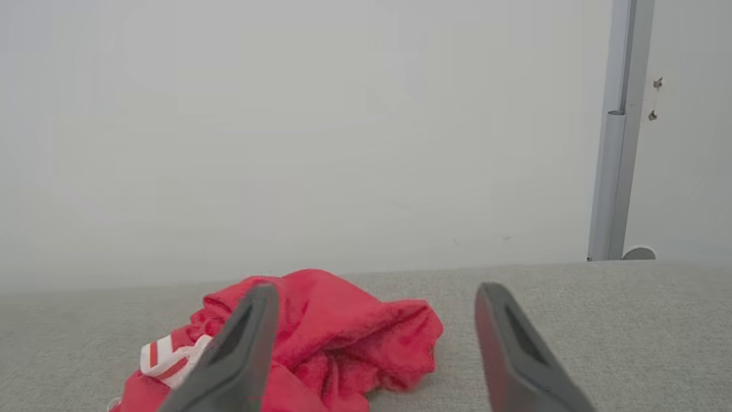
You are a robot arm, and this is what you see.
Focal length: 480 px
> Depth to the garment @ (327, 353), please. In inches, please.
~10.5 in
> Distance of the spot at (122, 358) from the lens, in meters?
~0.362 m
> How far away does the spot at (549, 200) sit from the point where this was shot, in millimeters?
~603 mm
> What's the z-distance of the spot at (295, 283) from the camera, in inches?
~12.0 in
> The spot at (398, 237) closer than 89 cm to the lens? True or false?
true
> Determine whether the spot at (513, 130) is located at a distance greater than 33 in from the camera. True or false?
false
